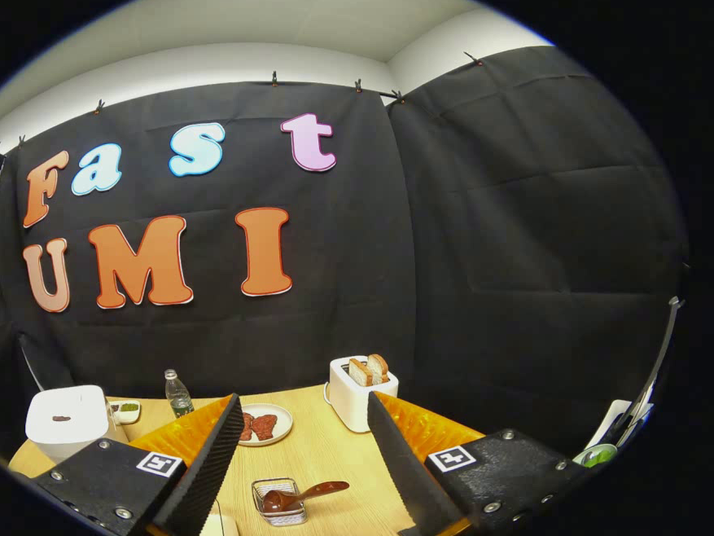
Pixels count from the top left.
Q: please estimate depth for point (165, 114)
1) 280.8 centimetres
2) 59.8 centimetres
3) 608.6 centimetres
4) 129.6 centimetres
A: 2) 59.8 centimetres
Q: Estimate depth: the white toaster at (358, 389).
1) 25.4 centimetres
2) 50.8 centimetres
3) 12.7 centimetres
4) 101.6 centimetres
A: 2) 50.8 centimetres
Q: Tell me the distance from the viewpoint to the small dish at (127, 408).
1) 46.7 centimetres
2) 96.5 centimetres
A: 1) 46.7 centimetres
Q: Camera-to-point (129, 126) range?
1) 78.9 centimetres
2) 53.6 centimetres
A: 2) 53.6 centimetres
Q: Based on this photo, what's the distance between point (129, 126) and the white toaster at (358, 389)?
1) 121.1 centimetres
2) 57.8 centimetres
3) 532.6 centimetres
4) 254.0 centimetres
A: 1) 121.1 centimetres
